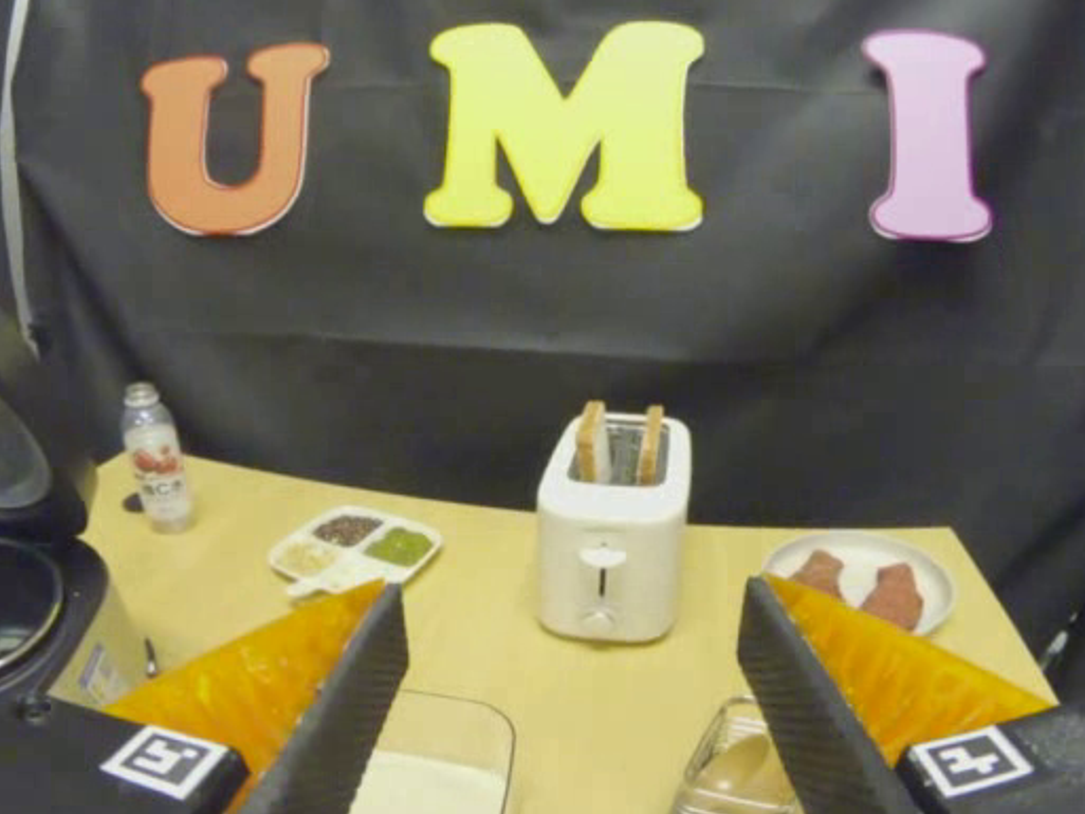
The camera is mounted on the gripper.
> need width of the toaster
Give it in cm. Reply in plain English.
Edge to edge, the toaster spans 11.6 cm.
